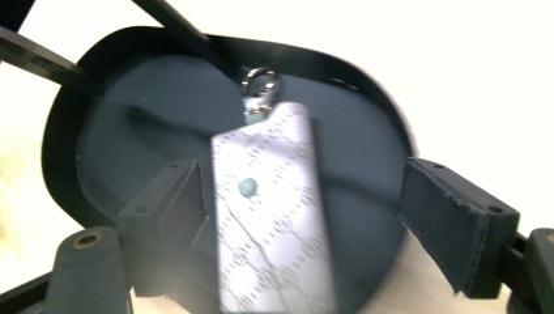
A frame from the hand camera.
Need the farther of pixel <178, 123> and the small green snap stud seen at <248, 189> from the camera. pixel <178, 123>
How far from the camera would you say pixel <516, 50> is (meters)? 0.14m
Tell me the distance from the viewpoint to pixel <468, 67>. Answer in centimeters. 15cm
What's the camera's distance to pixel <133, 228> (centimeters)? 7cm
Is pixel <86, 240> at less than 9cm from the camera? yes
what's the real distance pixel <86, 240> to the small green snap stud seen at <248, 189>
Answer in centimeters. 10cm
